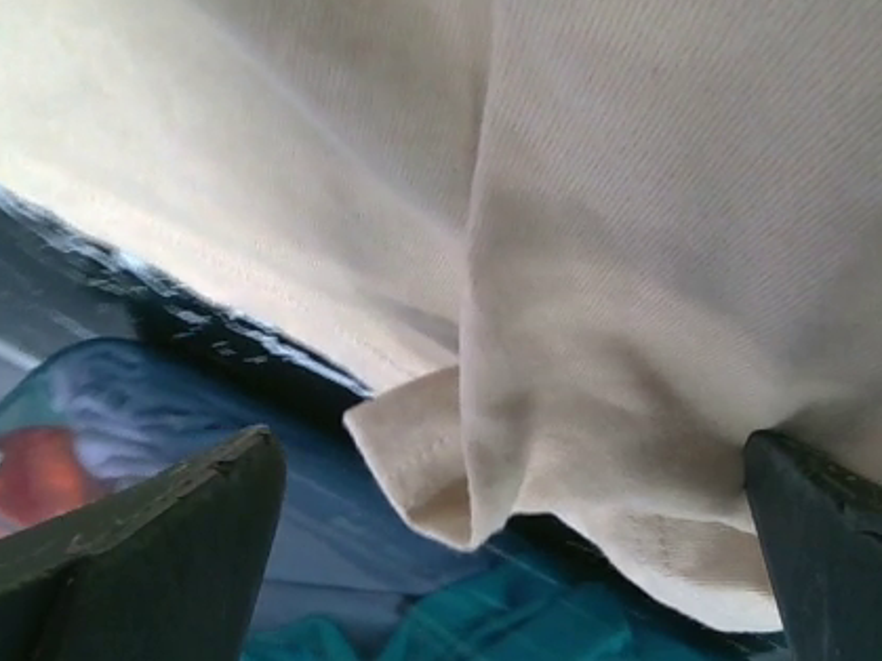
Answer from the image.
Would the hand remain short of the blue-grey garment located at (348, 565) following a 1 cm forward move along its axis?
yes
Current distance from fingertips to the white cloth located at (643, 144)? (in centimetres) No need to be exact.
around 7 cm
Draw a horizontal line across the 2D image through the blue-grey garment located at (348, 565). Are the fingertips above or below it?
above
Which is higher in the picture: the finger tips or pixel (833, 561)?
the finger tips
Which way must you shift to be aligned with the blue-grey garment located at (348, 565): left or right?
left
